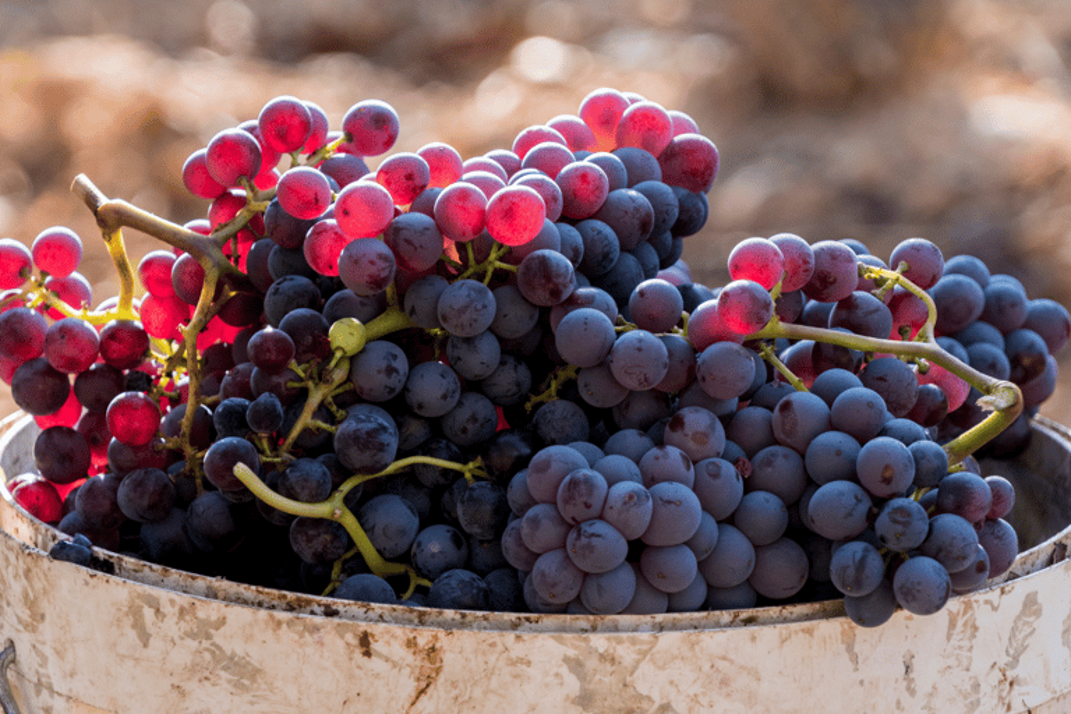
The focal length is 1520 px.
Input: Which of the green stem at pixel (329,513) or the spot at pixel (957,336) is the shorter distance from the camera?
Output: green stem at pixel (329,513)
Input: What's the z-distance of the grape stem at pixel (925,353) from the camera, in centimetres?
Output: 35.7
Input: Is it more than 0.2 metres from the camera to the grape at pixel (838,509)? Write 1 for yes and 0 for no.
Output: 1
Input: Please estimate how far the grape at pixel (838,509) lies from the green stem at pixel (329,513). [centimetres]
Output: 11.3
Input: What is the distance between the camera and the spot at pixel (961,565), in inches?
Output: 12.8
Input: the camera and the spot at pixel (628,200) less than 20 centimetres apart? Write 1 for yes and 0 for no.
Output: 0
